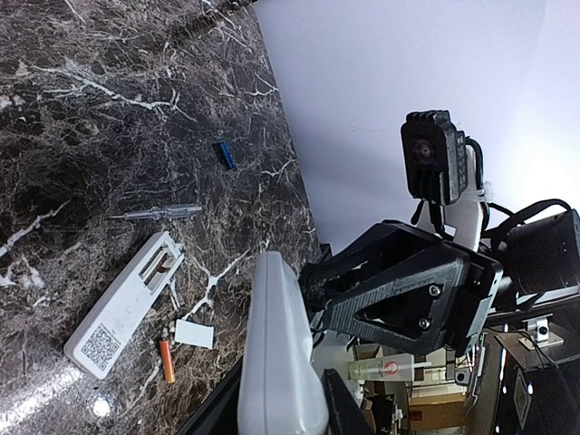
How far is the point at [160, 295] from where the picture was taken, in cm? 28.4 centimetres.
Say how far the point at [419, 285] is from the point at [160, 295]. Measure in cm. 23.8 centimetres.
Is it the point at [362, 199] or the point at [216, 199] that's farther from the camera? The point at [362, 199].
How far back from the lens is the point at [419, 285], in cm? 14.8 centimetres.
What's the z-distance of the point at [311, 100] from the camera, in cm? 75.6 centimetres.
